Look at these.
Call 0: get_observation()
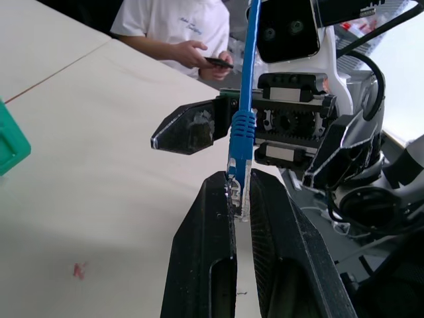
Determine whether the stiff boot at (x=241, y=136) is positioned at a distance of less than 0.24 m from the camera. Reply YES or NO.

YES

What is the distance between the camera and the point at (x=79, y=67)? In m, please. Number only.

0.398

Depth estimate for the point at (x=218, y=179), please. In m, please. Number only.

0.087

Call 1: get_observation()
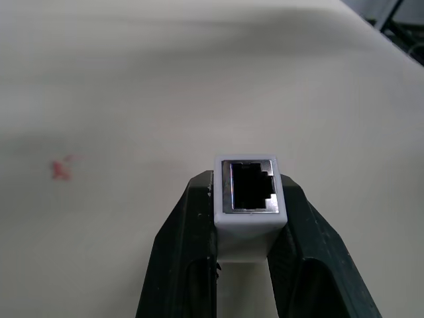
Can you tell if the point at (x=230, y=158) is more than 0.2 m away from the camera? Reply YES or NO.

NO

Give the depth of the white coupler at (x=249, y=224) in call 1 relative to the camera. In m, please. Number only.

0.066

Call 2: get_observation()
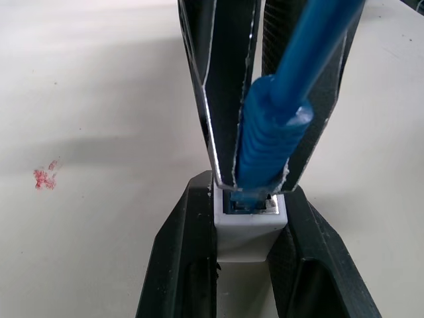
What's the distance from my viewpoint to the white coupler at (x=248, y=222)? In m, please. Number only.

0.066

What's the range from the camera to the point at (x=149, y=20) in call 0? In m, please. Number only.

0.886

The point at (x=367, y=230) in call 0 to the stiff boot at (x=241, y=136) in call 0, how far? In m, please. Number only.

0.281

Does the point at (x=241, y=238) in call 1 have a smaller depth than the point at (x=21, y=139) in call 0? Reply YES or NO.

YES

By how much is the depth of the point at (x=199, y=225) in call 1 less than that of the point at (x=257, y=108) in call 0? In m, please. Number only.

0.099

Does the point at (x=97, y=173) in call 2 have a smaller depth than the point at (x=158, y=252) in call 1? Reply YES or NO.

NO

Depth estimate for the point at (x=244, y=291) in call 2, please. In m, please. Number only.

0.083

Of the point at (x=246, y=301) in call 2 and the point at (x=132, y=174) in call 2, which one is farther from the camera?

point at (x=132, y=174) in call 2

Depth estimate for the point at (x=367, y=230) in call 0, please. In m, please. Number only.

0.301

